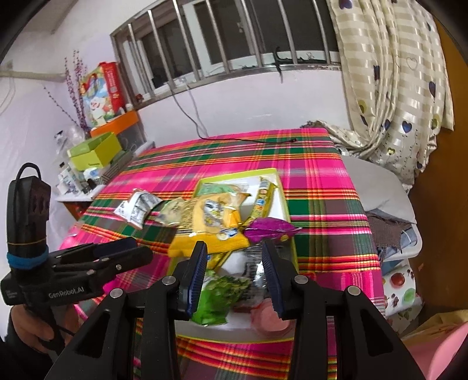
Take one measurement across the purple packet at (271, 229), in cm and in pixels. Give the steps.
Real size ≈ 2.7 cm
Endpoints: (271, 217), (272, 240)
Size in the image = √((272 − 271)² + (240 − 217)²) = 23 px
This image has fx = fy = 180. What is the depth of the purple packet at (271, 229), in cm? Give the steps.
Distance from the camera = focal length × real size ÷ size in the image = 180 × 2.7 ÷ 23 = 21.1 cm
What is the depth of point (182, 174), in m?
0.47
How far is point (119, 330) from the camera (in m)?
0.04
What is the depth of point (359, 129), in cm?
54.0
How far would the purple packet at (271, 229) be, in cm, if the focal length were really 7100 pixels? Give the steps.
Distance from the camera = focal length × real size ÷ size in the image = 7100 × 2.7 ÷ 23 = 833.5 cm
